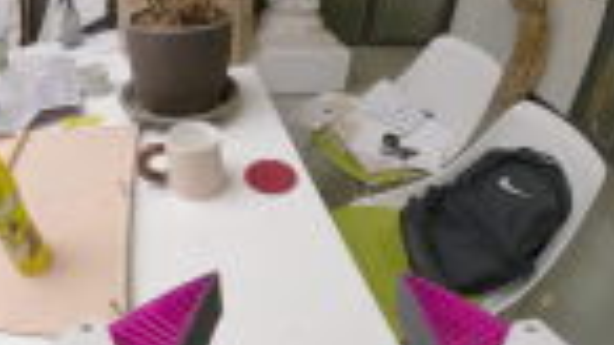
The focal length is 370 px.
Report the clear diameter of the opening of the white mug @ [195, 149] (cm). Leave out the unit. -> 7.6
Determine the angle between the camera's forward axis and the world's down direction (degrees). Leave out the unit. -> 52
